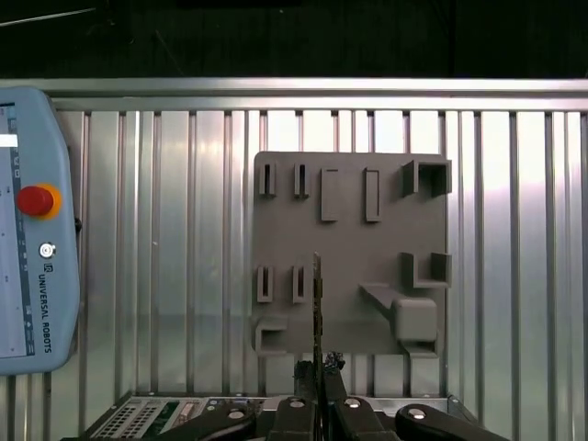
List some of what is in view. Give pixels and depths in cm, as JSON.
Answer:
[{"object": "teach pendant", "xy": [27, 230], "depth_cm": 36.5}]

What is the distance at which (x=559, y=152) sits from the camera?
0.40m

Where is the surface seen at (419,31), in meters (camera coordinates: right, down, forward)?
(0.417, -0.642, 1.200)

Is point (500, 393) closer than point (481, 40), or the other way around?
point (500, 393)

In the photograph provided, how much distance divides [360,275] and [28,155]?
14.40 inches

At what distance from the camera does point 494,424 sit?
0.39 metres

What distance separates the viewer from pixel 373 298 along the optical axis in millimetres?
332

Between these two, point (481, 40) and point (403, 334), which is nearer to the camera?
point (403, 334)

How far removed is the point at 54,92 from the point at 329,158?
0.32 metres

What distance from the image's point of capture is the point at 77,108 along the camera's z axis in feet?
1.32

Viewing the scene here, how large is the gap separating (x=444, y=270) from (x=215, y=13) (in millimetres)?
1208

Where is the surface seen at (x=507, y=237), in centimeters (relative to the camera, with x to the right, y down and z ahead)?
(23.5, 1.4, 39.8)

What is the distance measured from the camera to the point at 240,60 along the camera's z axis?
120.3 cm

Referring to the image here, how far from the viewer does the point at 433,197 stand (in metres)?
0.39

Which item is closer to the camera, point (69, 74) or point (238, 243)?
point (238, 243)

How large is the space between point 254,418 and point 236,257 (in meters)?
0.30

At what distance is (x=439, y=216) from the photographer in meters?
0.39

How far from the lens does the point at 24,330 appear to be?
36.8 centimetres
